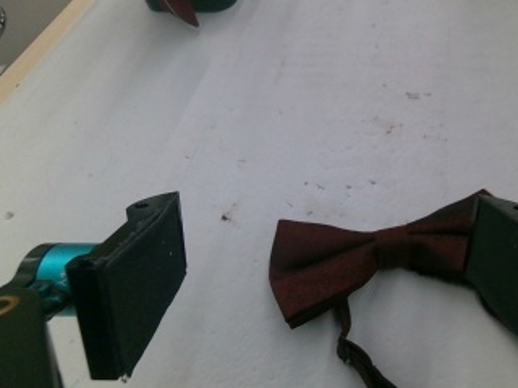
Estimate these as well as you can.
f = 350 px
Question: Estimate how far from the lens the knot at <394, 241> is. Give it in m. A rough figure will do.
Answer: 0.16

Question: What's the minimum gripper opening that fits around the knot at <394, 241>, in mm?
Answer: 16

